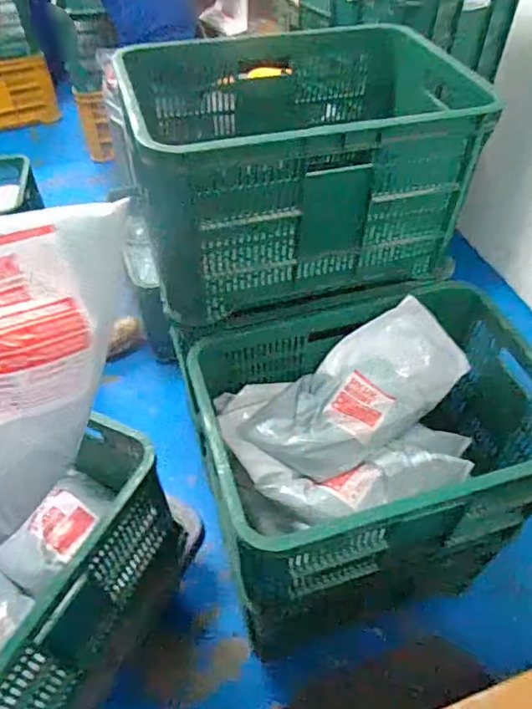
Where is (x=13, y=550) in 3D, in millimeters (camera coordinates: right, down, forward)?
(-453, 352, 944)

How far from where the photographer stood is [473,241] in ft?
5.631

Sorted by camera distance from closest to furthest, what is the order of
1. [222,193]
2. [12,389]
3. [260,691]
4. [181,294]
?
[12,389]
[222,193]
[181,294]
[260,691]

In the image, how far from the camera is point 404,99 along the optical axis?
993 millimetres

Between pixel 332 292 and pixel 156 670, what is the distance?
31.54 inches

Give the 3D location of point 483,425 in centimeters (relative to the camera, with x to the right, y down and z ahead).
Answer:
(39.0, 12.6, 94.1)

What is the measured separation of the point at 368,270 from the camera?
0.856 meters

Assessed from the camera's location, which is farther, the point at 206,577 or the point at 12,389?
the point at 206,577

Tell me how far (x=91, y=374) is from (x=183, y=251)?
39.4 centimetres

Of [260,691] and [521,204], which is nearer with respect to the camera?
[260,691]

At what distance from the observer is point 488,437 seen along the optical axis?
93.1 cm

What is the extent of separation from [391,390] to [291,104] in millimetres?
570

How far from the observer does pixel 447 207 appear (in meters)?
0.821

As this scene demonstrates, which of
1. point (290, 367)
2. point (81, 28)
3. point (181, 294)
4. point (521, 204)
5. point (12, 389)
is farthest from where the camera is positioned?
point (81, 28)

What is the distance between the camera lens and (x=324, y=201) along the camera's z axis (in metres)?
0.743

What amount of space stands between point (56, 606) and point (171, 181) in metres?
0.572

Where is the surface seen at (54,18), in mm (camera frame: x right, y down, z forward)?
(-806, -1282, 2009)

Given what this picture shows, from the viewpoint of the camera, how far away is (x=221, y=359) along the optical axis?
858mm

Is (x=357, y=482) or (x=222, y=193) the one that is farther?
(x=357, y=482)

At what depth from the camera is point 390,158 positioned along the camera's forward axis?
2.359 ft

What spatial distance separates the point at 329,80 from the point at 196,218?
19.03 inches

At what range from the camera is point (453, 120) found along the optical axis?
69.9cm

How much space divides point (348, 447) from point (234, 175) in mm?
466
